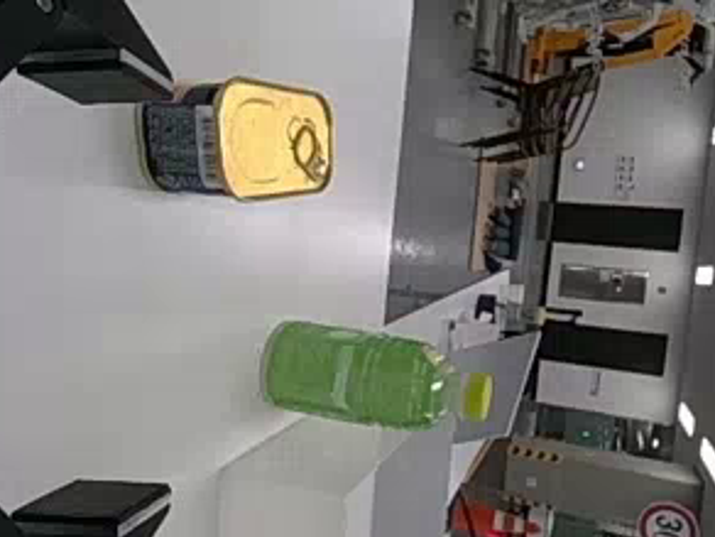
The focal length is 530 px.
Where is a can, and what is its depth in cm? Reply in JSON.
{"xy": [236, 140], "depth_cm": 24.4}
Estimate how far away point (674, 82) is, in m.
7.36
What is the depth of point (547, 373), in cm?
874.7
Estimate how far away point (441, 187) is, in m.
3.53
